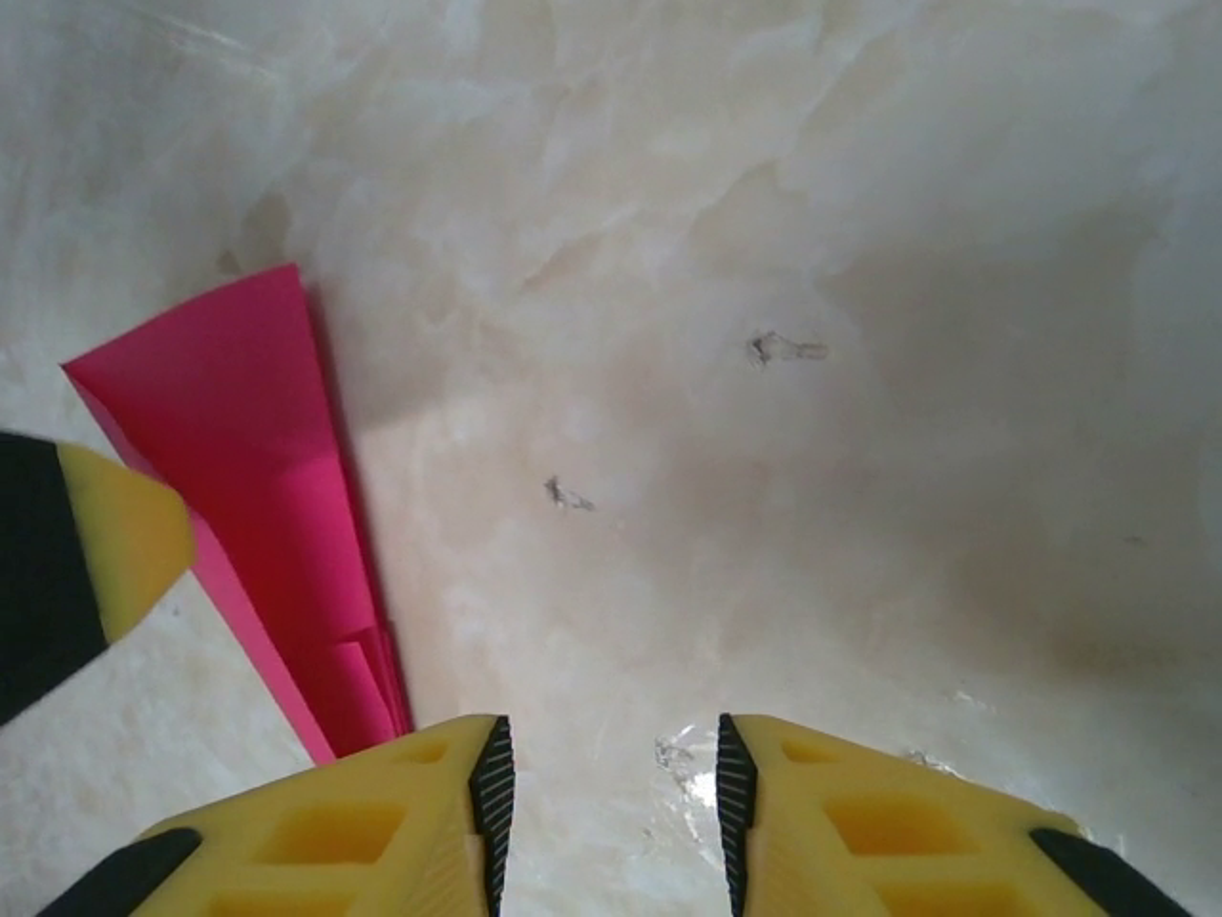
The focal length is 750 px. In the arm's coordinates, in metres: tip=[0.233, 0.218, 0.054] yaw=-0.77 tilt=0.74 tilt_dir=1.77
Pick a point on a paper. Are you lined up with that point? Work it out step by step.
Paper: pixel (210, 400)
Spot straight below the gripper: (772, 658)
Offset right in the picture ≈ -0.156 m
Offset up in the picture ≈ 0.047 m
Picture right, in the arm's axes = (cos(yaw), sin(yaw)) = (cos(-0.77), sin(-0.77)) = (0.718, -0.696)
Picture up, in the arm's axes = (-sin(yaw), cos(yaw)) = (0.696, 0.718)
Move = offset right × picture right + offset up × picture up = -0.156 × (0.718, -0.696) + 0.047 × (0.696, 0.718) = (-0.079, 0.142) m
Target = tip + move = (0.233, 0.218) + (-0.079, 0.142) = (0.154, 0.360) m
Length of the move = √((-0.079)² + 0.142²) = 0.162 m
Lined up (within 0.02 m)? 0.162 ≥ 0.02, so no
